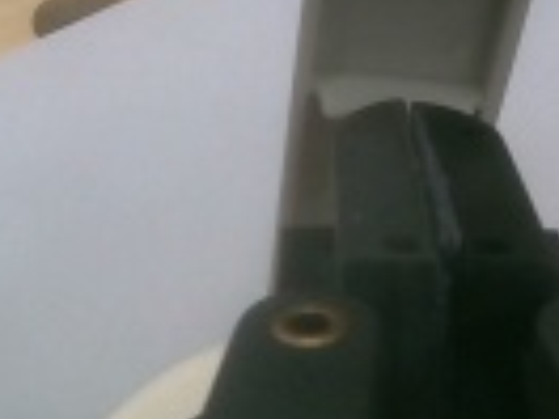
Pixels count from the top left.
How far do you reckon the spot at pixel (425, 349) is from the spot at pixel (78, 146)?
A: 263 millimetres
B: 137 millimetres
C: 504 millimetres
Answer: A
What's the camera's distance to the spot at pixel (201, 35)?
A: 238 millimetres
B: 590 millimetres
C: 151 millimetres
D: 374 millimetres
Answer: D
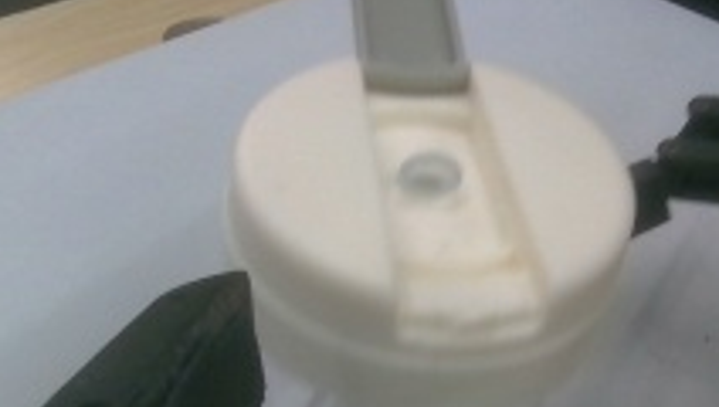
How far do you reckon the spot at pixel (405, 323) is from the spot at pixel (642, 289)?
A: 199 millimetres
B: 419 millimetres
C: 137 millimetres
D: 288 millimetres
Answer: A
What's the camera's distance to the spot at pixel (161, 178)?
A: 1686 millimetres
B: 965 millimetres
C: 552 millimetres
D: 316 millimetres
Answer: D
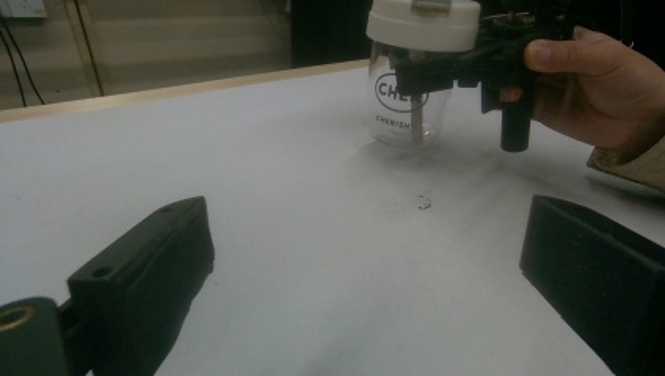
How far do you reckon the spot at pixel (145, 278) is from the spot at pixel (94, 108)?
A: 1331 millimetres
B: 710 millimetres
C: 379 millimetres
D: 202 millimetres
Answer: C
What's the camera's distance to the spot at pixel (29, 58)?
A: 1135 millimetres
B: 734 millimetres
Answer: A
